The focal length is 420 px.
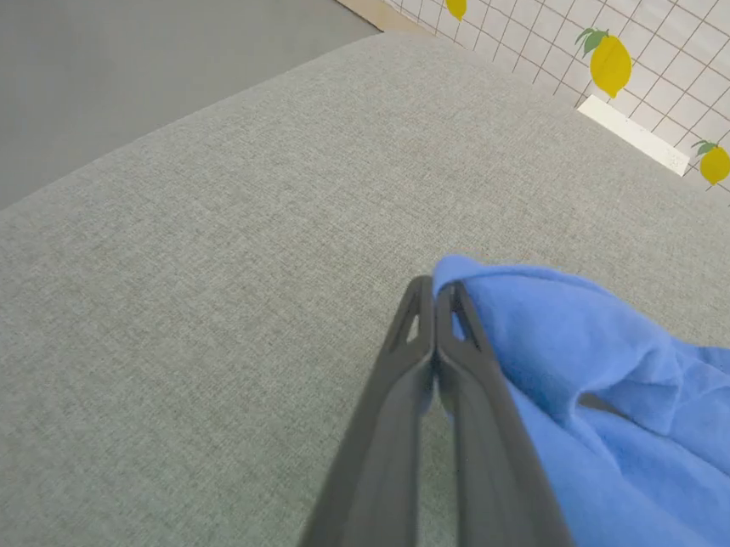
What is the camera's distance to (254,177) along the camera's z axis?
0.776ft

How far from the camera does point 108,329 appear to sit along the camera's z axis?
7.24 inches

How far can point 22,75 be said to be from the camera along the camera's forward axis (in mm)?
810

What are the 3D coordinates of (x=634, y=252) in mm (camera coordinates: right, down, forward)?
(166, -13, 239)

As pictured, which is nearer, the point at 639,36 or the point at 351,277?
the point at 351,277

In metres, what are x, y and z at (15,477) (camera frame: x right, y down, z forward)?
(-0.119, 0.070, 0.154)

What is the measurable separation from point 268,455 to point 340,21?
1106mm

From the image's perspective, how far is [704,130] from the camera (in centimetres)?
65.1

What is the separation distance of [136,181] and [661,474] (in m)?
0.278

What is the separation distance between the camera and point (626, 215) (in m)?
0.259

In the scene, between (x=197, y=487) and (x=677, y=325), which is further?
(x=677, y=325)

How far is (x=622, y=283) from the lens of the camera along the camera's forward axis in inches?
8.82

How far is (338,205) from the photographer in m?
0.227

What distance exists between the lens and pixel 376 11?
0.979 m

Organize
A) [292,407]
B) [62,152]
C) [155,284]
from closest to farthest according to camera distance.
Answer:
[292,407] → [155,284] → [62,152]

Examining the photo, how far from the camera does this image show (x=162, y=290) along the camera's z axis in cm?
19.5

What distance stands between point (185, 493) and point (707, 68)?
0.866 meters

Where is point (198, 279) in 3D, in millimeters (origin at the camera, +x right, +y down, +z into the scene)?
(-74, 2, 198)

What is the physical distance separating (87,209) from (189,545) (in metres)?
0.160

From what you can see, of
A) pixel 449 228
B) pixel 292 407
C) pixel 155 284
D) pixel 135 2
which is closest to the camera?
pixel 292 407

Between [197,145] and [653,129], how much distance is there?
0.808 meters

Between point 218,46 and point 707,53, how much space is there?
93.4 centimetres

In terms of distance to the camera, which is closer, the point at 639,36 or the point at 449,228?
the point at 449,228
